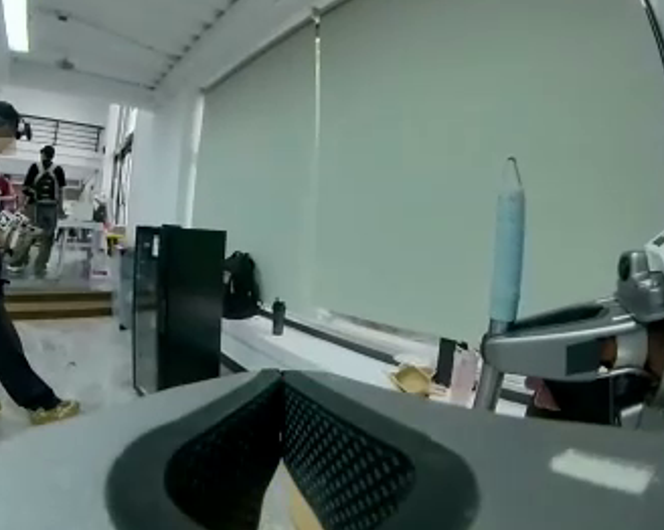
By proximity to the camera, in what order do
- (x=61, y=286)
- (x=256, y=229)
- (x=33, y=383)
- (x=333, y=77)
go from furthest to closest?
(x=61, y=286)
(x=256, y=229)
(x=333, y=77)
(x=33, y=383)

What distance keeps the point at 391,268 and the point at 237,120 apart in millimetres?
1862

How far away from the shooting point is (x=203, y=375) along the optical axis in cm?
161.9

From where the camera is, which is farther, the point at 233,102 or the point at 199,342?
the point at 233,102

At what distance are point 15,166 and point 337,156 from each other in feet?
23.344

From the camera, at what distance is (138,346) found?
5.101 ft

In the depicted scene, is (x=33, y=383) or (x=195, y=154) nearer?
(x=33, y=383)

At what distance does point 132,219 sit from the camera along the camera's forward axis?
3932 millimetres

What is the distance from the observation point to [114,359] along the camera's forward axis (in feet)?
6.413

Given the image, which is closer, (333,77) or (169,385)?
(169,385)

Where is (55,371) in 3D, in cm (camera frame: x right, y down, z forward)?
(-183.5, 81.1, 155.9)

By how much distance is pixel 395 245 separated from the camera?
1506 mm

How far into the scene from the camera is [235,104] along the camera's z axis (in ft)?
7.805

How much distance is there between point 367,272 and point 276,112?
1344 millimetres

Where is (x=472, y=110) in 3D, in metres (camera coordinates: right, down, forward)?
(0.633, -0.647, 1.203)

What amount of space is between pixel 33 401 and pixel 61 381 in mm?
425

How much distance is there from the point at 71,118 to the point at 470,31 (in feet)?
24.819

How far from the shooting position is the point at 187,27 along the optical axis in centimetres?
208.0

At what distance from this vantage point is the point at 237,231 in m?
2.387

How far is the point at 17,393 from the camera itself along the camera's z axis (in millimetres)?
1041

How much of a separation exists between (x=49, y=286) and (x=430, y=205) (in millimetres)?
3939

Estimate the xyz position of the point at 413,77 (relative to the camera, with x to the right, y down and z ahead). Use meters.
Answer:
(0.437, -0.907, 1.352)

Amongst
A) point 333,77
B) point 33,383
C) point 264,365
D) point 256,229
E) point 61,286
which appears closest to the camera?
point 33,383
